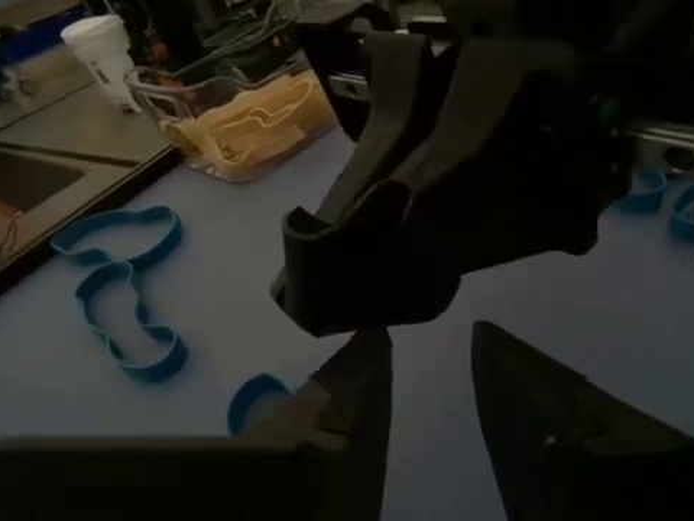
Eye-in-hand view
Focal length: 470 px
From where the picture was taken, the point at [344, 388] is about 7.2 cm away.
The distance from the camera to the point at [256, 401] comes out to 27.3 cm.
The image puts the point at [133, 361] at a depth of 33.2 cm.
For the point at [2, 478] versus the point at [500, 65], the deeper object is the point at [500, 65].
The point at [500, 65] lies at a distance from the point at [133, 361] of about 31.2 cm.
